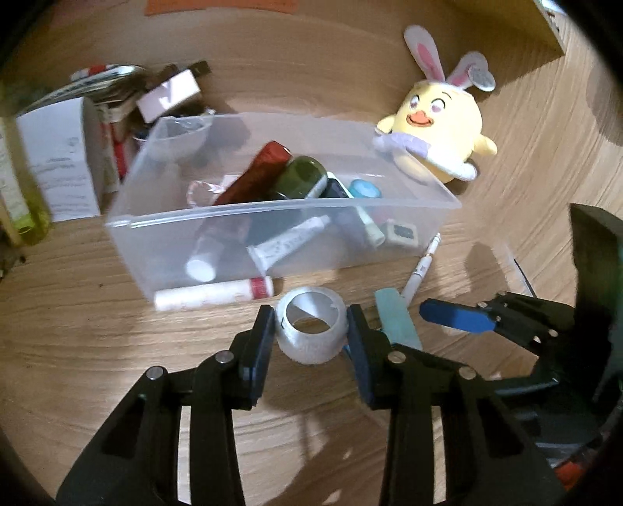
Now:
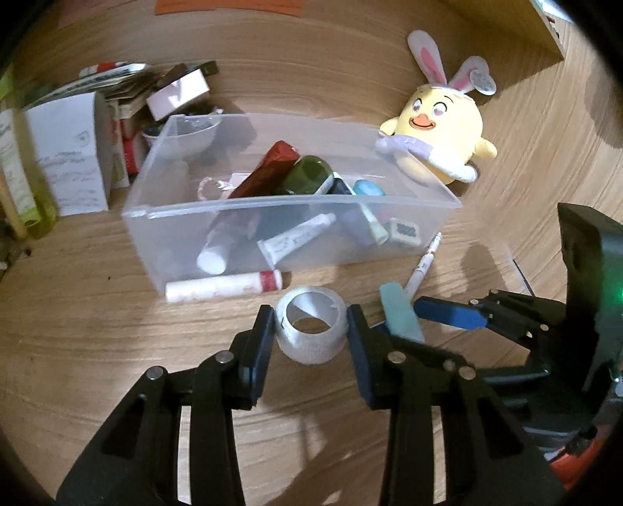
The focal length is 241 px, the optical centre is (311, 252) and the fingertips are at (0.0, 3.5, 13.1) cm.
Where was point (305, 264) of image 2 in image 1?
[299, 269]
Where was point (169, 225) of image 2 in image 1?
[156, 233]
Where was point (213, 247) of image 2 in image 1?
[202, 254]
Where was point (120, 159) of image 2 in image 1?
[111, 162]
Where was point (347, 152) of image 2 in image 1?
[346, 151]
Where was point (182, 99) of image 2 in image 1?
[172, 100]
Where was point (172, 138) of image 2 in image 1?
[162, 141]
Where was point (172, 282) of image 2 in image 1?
[161, 291]
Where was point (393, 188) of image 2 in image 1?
[392, 187]
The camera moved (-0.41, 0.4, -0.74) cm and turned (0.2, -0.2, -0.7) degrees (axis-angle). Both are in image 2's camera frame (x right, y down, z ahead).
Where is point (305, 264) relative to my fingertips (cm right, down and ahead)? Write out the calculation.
Same point in image 1: (299, 269)
Lens distortion: small
Without the rotation = (299, 269) rotated by (-0.2, 0.2, 0.7) degrees = (300, 270)
Disparity in y = 270 - 264 = 6 px, too small to triangulate
Depth ≈ 19.1 cm
Right of the camera = (x - centre x) · depth / focal length = (305 - 311) · 19.1 / 241 = -0.5 cm
Down from the camera = (y - centre y) · depth / focal length = (264 - 252) · 19.1 / 241 = 1.0 cm
From the fingertips = (right, down, depth) - fingertips = (-0.5, 1.0, 19.1) - (0.0, 3.5, 13.1) = (-0.5, -2.5, 6.0) cm
Between the fingers? no
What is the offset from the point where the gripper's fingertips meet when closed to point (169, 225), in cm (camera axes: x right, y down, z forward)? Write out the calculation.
Same point in image 1: (156, 233)
Lens distortion: too large to triangulate
Depth ≈ 11.1 cm
Right of the camera ≈ -7.5 cm
Down from the camera ≈ -1.4 cm
From the fingertips = (right, down, depth) - fingertips = (-7.5, -1.4, 11.1) - (0.0, 3.5, 13.1) = (-7.5, -4.9, -2.0) cm
Between the fingers? no
